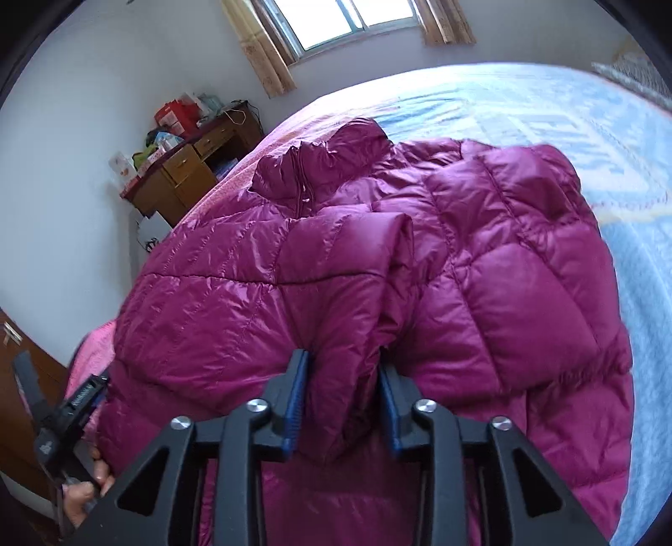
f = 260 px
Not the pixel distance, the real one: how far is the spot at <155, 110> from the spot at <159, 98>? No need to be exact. approximately 13 cm
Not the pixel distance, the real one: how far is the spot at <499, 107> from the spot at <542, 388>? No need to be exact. approximately 37 cm
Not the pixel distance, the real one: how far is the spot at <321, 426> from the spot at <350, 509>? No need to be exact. approximately 4 cm
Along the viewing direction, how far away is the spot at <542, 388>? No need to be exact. approximately 7 cm
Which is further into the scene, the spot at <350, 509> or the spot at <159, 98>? the spot at <159, 98>
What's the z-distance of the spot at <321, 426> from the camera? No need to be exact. approximately 9 cm
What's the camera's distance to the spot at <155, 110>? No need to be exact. approximately 133 cm
